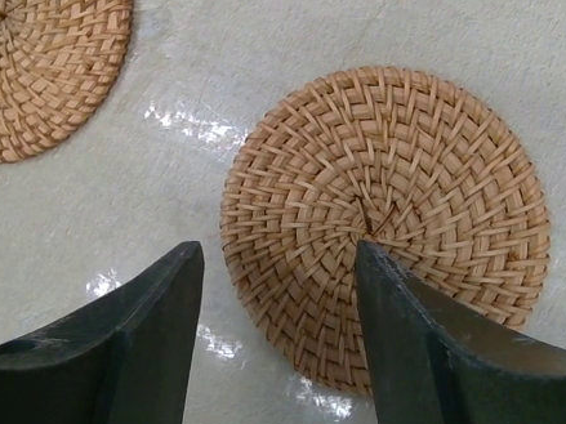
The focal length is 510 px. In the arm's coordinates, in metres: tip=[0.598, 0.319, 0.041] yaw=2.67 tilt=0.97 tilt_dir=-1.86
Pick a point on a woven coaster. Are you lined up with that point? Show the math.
Woven coaster: pixel (12, 10)
Spot straight below the gripper: (287, 251)
Offset right in the image ≈ -0.104 m
Offset up in the image ≈ 0.088 m
Image right, in the arm's axes = (cos(yaw), sin(yaw)) = (cos(2.67), sin(2.67)) = (-0.891, 0.454)
Image up, in the arm's axes = (-sin(yaw), cos(yaw)) = (-0.454, -0.891)
Move = offset right · image right + offset up · image up = -0.104 · (-0.891, 0.454) + 0.088 · (-0.454, -0.891) = (0.053, -0.126) m
Target = tip + move = (0.598, 0.319) + (0.053, -0.126) = (0.651, 0.193) m
Distance to move = √(0.053² + (-0.126)²) = 0.137 m
Lined up (within 0.02 m)? 0.137 ≥ 0.02, so no
